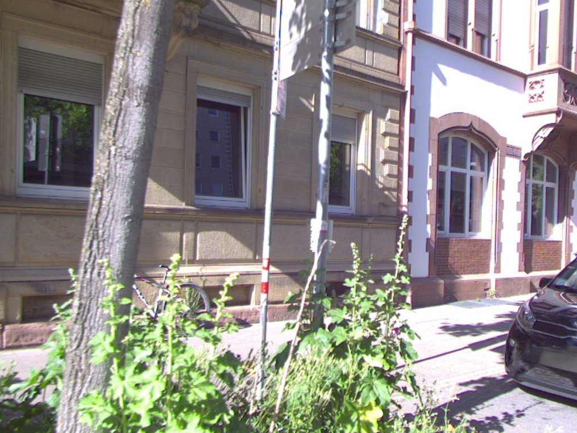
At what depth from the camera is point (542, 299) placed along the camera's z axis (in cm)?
539

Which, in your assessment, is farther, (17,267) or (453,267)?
(453,267)

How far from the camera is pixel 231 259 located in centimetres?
827

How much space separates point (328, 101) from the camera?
369 centimetres

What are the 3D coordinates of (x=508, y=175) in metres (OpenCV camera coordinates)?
(5.10, -0.92, 12.94)

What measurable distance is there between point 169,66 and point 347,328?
6062 millimetres

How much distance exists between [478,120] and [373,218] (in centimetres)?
392

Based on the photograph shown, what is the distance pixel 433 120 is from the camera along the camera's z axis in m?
11.2

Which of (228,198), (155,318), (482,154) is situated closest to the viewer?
(155,318)

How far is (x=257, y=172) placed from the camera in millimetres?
8609

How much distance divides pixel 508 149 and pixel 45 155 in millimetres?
9917

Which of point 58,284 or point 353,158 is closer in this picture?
point 58,284

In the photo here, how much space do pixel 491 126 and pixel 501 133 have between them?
1.44 ft

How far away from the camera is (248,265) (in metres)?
2.28

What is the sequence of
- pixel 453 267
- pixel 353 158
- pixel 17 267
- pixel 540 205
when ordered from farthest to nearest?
pixel 540 205 → pixel 453 267 → pixel 353 158 → pixel 17 267

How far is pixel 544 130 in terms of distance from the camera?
13063mm

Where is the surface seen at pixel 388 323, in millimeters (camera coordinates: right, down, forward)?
(1575, 1615, 8725)

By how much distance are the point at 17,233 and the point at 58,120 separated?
4309 mm

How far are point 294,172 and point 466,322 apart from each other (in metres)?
3.67

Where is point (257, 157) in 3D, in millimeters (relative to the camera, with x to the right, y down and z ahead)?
(-454, -858, 8604)

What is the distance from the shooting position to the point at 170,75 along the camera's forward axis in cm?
267

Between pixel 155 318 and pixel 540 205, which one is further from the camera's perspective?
pixel 540 205

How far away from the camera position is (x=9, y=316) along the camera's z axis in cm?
643
